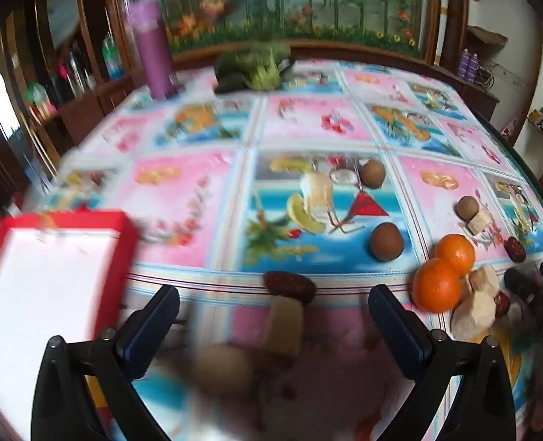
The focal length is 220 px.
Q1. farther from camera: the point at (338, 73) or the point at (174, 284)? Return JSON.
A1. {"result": "point at (338, 73)"}

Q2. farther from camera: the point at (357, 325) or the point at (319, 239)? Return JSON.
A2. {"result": "point at (319, 239)"}

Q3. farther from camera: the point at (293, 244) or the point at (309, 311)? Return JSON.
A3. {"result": "point at (293, 244)"}

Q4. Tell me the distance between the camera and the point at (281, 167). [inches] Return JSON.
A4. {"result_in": 7.7}

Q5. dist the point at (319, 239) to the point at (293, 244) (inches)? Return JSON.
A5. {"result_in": 0.7}

